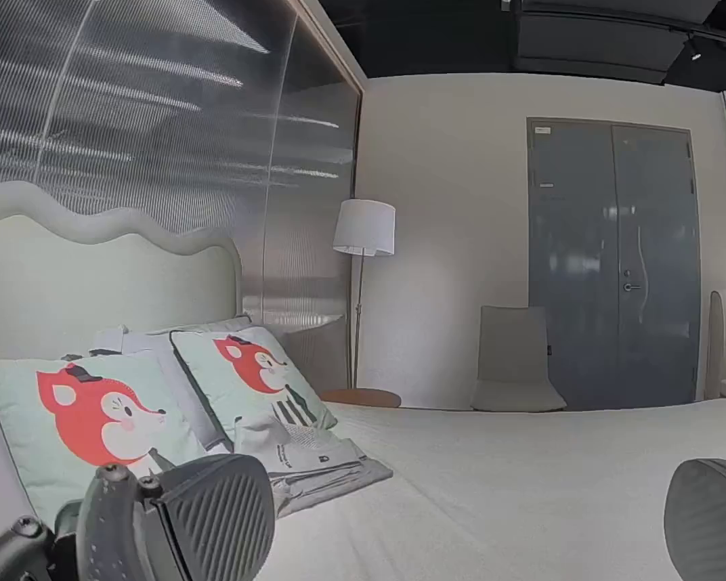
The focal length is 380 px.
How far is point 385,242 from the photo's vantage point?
2282mm

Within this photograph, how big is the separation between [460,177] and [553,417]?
7.080 feet

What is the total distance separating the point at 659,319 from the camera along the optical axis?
231.7 cm

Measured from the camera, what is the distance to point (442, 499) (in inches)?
27.86

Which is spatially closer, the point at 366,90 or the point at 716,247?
the point at 716,247

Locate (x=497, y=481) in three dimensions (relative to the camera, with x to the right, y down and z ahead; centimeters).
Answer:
(27.8, 43.5, 76.1)

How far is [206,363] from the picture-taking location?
3.137 ft

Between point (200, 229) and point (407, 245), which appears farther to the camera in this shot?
point (407, 245)

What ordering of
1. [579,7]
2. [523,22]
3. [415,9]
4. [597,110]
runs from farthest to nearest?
[415,9], [597,110], [523,22], [579,7]

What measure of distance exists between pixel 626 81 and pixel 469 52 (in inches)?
54.78

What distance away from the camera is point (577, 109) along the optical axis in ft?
8.26

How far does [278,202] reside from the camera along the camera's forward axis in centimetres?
204.7

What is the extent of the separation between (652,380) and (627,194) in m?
1.52

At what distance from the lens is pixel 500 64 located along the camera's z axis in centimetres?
272.3

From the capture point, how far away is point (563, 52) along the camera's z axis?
90.56 inches

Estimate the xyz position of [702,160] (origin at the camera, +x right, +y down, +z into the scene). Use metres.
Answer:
(2.702, -1.110, 2.152)

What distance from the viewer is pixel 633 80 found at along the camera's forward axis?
233.6cm

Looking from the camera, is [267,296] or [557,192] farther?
[557,192]

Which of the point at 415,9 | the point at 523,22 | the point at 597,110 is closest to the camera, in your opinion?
the point at 523,22

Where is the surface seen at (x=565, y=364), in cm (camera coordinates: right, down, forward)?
(149.1, 57.7, 256.3)

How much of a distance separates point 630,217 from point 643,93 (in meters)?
1.15

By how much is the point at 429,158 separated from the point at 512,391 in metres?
1.95

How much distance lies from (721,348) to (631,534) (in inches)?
105.59
